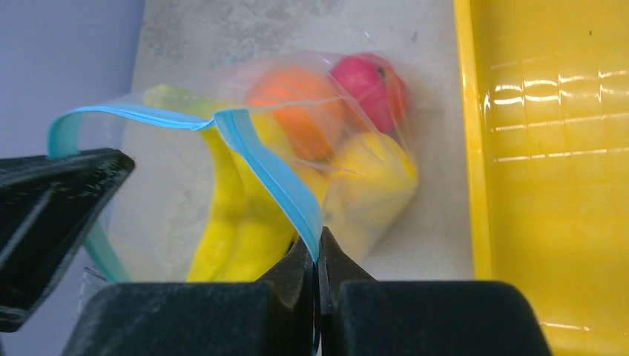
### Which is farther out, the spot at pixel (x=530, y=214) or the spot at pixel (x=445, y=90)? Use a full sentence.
From the camera's viewpoint, the farther of the spot at pixel (x=530, y=214) and the spot at pixel (x=445, y=90) is the spot at pixel (x=445, y=90).

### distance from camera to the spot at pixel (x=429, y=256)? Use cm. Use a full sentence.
The camera is separated from the spot at pixel (x=429, y=256) by 30.2 cm.

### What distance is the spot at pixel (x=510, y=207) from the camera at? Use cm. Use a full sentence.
Seen from the camera, the spot at pixel (x=510, y=207) lies at a depth of 27.3 cm.

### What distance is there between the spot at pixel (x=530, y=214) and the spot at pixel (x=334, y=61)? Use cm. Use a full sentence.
The vector from the spot at pixel (x=530, y=214) to the spot at pixel (x=334, y=61) has a length of 24.8 cm.

